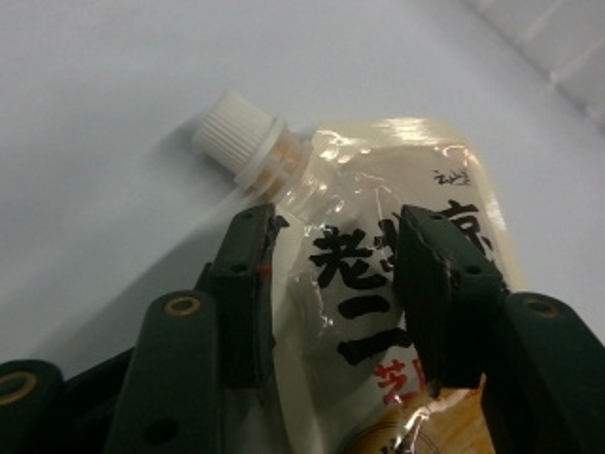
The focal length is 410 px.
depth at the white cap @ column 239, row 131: 10.4 centimeters
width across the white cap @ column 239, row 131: 2.0 centimeters
